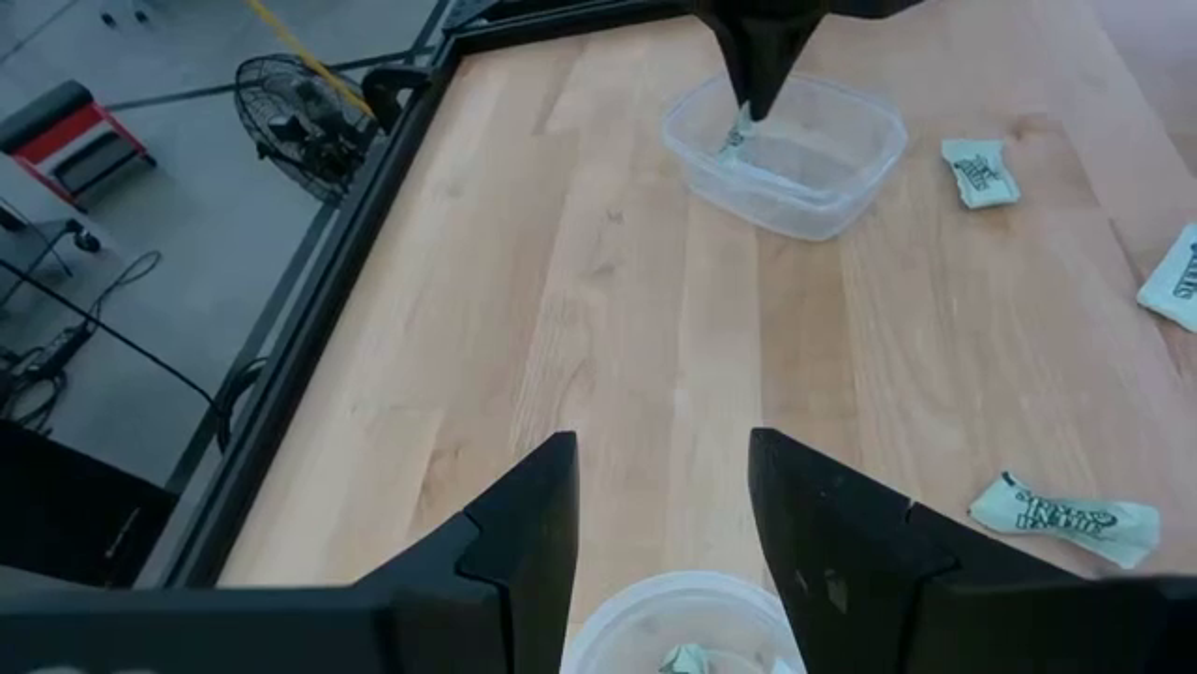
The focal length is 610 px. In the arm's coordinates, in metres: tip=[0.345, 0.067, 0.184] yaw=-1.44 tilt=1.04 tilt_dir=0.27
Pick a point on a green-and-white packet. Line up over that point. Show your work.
Green-and-white packet: at (1111, 527)
Going straight down, the gripper lands at: (732, 661)
Gap right in the image ≈ 0.153 m
Gap up in the image ≈ 0.037 m
Image right, in the arm's axes = (cos(yaw), sin(yaw)) = (cos(-1.44), sin(-1.44)) = (0.130, -0.991)
Image up, in the arm's axes = (-sin(yaw), cos(yaw)) = (0.991, 0.130)
Move = gap right × image right + gap up × image up = 0.153 × (0.130, -0.991) + 0.037 × (0.991, 0.130) = (0.057, -0.147) m
Goal = tip + move = (0.345, 0.067) + (0.057, -0.147) = (0.402, -0.080) m
Length of the move = √(0.057² + (-0.147)²) = 0.158 m
Lined up before moving (within 0.02 m)? 0.158 ≥ 0.02, so no
